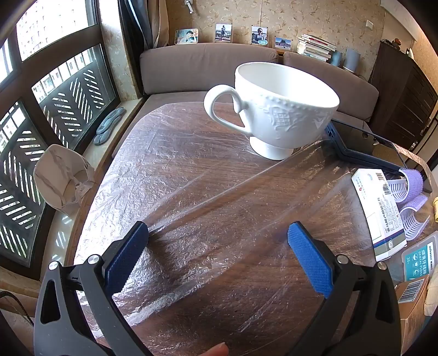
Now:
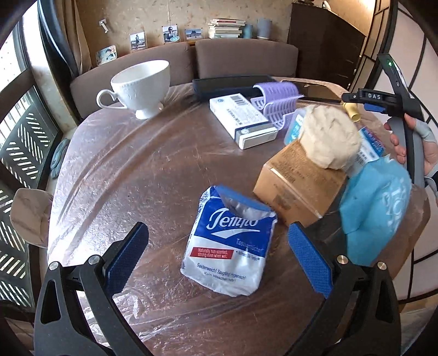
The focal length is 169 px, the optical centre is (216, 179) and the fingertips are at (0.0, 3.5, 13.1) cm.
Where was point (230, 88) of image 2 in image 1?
[373, 158]
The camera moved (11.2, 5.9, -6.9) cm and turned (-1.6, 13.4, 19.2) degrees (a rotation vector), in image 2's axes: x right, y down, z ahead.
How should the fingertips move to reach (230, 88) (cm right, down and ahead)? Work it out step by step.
Same point in image 1: (373, 158)
Lens distortion: too large to triangulate
Estimated depth ≈ 24.1 cm
Right of the camera ≈ 2.3 cm
Down from the camera ≈ -14.4 cm
From the fingertips = (right, down, depth) - fingertips = (2.3, -14.4, 24.1) - (0.0, 3.5, 13.1) = (2.3, -17.9, 11.0) cm
Between the fingers? no
